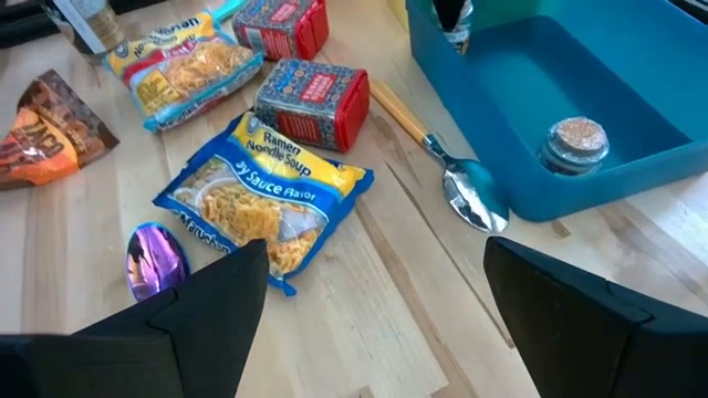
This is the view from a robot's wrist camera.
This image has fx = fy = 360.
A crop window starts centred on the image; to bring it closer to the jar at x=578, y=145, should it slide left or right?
Right
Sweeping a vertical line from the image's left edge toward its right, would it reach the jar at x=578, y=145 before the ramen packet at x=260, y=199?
No
